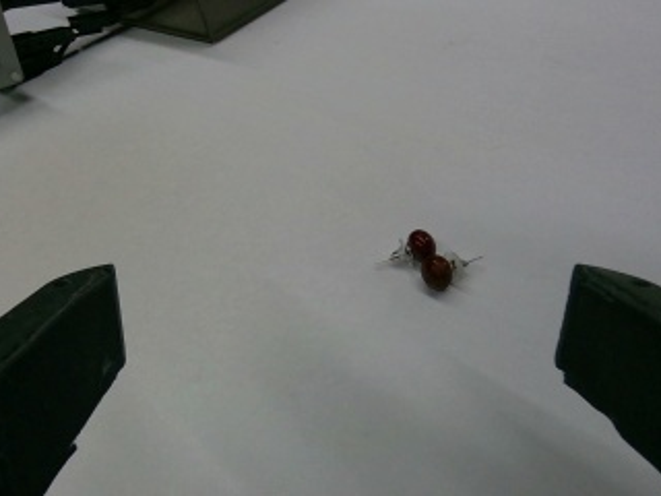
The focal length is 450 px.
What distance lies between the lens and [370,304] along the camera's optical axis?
150 mm

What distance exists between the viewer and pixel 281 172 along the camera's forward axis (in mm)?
206

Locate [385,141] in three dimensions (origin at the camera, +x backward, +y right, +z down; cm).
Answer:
(-21.0, 2.5, -4.9)

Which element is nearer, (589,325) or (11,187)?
(589,325)

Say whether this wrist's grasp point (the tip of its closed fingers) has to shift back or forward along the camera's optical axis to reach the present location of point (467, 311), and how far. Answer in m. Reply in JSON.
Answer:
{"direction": "forward", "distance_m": 0.030}

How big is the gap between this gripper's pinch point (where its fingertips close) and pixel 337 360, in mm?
38

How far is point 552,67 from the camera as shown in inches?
9.03

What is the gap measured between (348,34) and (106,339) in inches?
10.75

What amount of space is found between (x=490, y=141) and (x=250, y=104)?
0.132 meters

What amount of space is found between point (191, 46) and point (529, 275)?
0.291 m

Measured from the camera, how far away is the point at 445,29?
277mm

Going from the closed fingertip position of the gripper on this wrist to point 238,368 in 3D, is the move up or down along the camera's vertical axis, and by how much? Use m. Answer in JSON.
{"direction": "down", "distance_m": 0.032}

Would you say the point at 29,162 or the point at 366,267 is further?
the point at 29,162

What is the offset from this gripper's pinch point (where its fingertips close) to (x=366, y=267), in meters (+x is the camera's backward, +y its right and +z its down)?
(-0.048, 0.012, 0.001)

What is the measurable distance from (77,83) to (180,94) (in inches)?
4.21

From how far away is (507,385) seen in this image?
0.412ft

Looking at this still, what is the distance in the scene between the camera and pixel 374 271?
0.159 m

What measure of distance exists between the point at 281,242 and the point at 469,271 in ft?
0.228

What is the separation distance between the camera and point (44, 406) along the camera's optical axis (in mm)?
61

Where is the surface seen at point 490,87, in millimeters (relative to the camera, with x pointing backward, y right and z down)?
(-226, 78, -79)

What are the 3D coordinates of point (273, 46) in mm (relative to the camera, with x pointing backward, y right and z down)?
(-302, -39, -137)

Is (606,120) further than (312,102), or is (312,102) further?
(312,102)

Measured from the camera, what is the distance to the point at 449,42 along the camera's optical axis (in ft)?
0.869

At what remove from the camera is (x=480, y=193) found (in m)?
0.177

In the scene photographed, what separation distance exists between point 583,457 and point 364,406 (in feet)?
0.175

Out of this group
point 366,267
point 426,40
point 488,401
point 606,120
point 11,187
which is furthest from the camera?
point 426,40

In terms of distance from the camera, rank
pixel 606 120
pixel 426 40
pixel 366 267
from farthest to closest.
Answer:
pixel 426 40 > pixel 606 120 > pixel 366 267
